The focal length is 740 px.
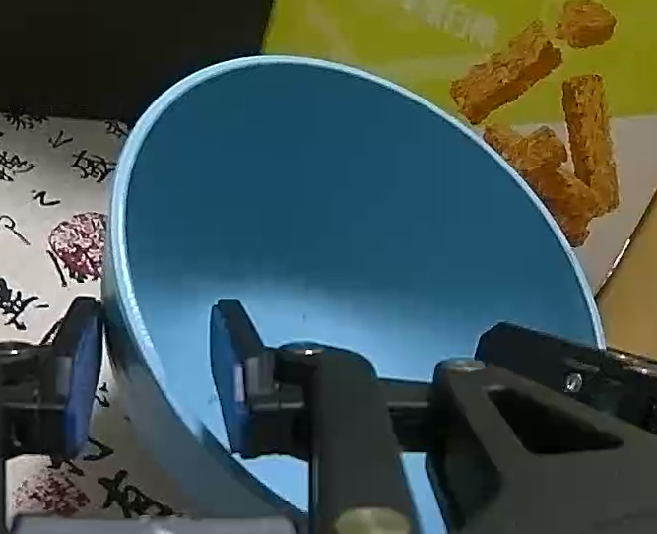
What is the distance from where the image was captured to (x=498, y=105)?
34.0 cm

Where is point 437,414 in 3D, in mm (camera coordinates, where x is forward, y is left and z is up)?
(103, -16, -21)

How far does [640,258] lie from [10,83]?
1.060ft

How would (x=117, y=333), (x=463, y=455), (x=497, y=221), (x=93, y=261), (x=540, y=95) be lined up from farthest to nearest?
(x=540, y=95)
(x=93, y=261)
(x=497, y=221)
(x=117, y=333)
(x=463, y=455)

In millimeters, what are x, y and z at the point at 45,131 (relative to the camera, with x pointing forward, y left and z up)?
(348, 142, 67)

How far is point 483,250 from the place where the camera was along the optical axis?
239 millimetres

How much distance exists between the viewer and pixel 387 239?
24.7 centimetres

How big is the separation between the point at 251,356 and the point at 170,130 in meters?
0.088

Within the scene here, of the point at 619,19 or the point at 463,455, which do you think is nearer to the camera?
the point at 463,455

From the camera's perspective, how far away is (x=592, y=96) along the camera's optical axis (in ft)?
1.048

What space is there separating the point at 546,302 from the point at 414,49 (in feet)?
0.548

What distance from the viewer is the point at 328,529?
0.222ft

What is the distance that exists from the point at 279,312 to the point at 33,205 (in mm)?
133

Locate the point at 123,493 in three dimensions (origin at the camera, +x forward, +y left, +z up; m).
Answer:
(0.216, 0.060, -0.072)

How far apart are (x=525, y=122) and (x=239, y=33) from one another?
0.504 feet

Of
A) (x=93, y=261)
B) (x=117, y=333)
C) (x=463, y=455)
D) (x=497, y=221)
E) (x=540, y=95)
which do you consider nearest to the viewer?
(x=463, y=455)

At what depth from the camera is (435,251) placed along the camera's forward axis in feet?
0.803

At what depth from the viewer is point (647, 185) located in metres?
0.328

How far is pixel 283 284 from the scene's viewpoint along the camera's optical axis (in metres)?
0.243

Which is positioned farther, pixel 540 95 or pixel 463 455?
pixel 540 95

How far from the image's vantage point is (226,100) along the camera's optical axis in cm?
20.3

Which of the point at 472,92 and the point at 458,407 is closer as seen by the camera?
the point at 458,407

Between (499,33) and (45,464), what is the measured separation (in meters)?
0.261
